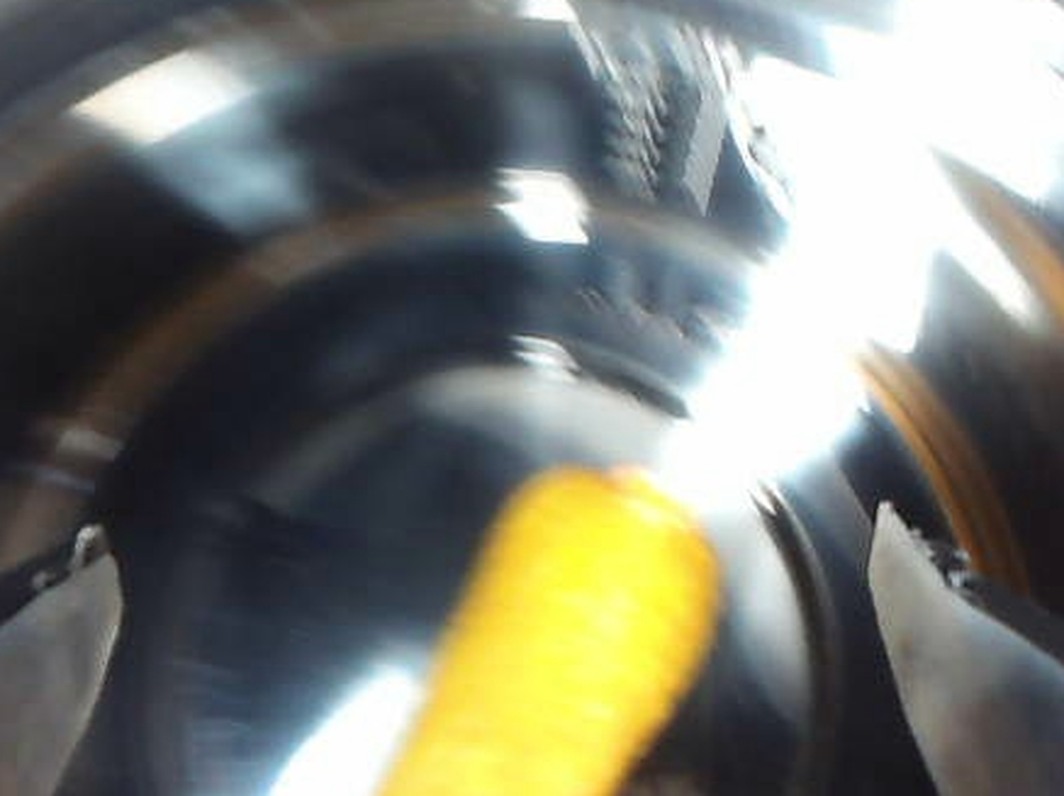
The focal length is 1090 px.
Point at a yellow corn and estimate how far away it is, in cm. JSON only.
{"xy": [546, 721], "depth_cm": 17.2}
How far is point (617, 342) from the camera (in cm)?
23.2
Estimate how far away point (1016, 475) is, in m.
0.178
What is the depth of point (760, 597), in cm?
22.3
